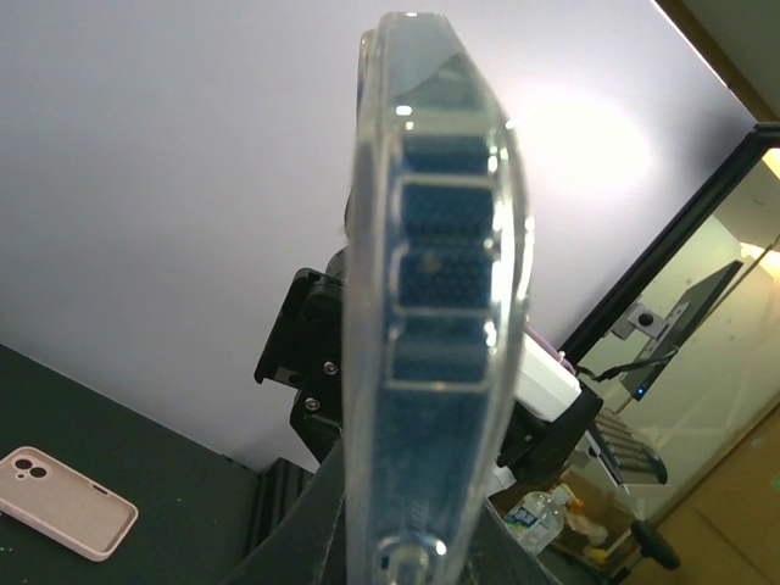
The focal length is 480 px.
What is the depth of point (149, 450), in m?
0.66
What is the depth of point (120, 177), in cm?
64.8
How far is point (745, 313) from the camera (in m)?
2.85
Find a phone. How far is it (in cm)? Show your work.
Position in the image: (44, 494)
Edges: (44, 534), (78, 473)
Size in the image = √((78 - 44)² + (534 - 473)²) = 70 px
True size ≈ 7.7 cm
Distance = focal length · true size / size in the image = 480 · 7.7 / 70 = 52.8 cm
